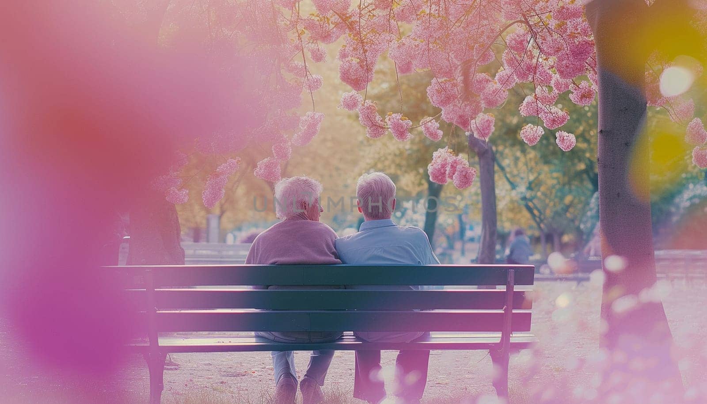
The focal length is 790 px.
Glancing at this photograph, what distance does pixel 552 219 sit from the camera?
43.2 metres

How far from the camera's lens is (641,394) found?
5.35m

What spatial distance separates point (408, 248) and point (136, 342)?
1.82 meters

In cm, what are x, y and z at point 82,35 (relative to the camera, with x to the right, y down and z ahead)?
(-233, -143, 682)

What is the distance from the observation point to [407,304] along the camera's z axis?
473cm

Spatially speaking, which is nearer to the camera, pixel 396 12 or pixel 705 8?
pixel 705 8

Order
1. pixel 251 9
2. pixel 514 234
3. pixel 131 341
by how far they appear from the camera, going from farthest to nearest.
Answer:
pixel 514 234
pixel 251 9
pixel 131 341

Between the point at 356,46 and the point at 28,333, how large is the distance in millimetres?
4102

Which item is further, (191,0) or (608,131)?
(191,0)

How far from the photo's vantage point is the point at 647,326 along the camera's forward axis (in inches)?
218

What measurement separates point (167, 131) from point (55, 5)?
197 centimetres

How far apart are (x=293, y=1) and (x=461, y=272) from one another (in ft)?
12.4

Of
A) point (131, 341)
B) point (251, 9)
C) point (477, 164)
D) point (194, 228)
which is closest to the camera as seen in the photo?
point (131, 341)

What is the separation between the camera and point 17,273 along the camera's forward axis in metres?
6.11

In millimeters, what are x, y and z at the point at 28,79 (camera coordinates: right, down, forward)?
(-2565, -964, 6258)

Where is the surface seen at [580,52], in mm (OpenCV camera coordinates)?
(2113, -1389, 7383)

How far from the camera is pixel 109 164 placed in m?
7.16

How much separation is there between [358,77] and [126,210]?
2.97m

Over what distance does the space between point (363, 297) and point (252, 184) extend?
81.1ft

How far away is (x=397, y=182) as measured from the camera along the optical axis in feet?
102

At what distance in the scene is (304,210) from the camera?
519 cm

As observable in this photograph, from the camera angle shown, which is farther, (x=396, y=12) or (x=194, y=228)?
(x=194, y=228)

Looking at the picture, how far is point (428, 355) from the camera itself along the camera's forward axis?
506 centimetres
